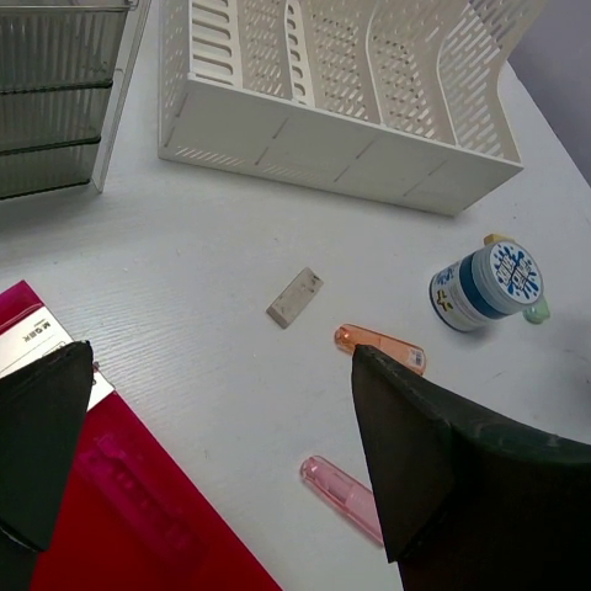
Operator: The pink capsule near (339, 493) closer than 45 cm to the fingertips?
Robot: yes
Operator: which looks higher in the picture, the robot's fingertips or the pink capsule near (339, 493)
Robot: the robot's fingertips
